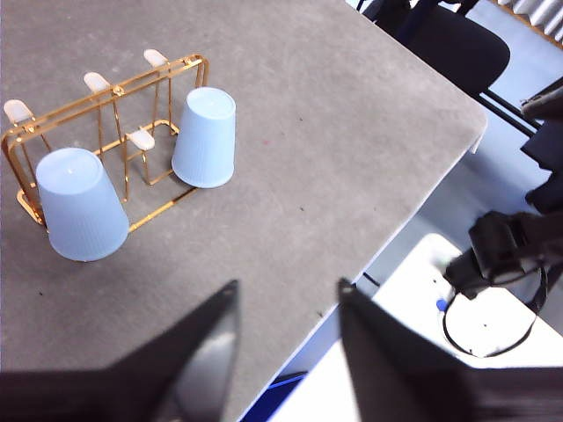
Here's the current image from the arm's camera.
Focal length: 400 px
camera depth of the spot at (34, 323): 43 centimeters
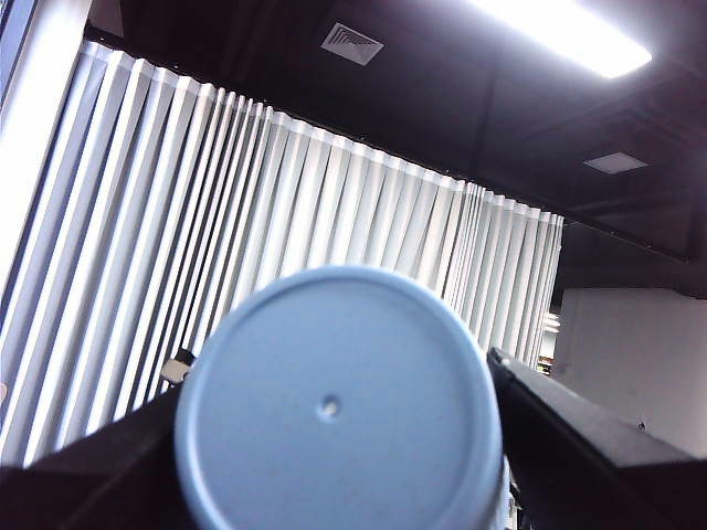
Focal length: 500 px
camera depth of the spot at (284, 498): 8 centimeters
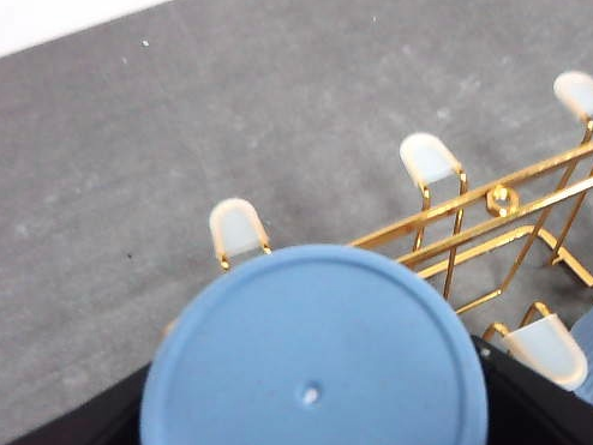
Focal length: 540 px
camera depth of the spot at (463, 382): 9 centimeters
